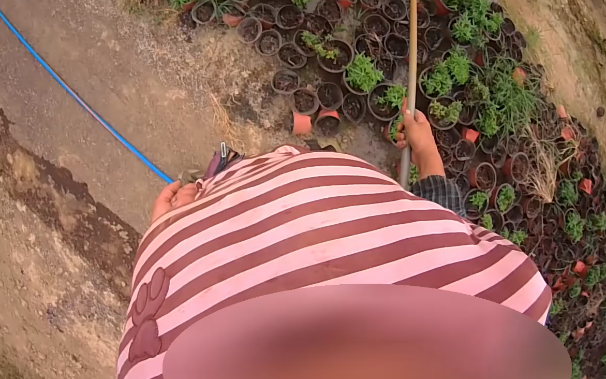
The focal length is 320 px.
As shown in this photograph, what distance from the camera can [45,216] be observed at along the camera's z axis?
4.652ft

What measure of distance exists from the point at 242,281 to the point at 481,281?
0.537 feet

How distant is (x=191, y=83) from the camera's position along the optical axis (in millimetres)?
1355

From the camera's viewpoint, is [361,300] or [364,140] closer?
[361,300]

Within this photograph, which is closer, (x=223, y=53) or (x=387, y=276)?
(x=387, y=276)

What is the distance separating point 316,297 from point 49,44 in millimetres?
1955

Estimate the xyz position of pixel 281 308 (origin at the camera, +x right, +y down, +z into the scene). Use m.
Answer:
(-0.012, 0.073, 0.184)

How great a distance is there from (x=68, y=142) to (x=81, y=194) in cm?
29.1

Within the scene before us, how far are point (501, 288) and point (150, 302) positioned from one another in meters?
0.262

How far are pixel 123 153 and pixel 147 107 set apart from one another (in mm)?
262

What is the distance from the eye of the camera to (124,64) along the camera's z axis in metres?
1.297

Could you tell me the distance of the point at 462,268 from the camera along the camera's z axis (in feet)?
0.665

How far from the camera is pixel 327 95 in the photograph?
1383 mm

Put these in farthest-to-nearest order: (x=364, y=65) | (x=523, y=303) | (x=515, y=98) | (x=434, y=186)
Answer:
(x=515, y=98) > (x=364, y=65) > (x=434, y=186) > (x=523, y=303)

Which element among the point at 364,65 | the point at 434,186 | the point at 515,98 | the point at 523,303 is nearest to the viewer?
the point at 523,303

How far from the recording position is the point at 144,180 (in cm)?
140.9

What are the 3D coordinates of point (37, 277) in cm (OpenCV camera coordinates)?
(-171.4, 64.3, 149.3)

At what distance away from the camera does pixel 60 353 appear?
5.383ft

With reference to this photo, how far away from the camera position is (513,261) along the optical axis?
8.06 inches

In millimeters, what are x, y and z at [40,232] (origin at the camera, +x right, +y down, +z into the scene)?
(-1562, 317, 1431)

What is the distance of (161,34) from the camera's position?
131.2cm

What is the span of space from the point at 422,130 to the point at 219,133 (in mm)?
1009
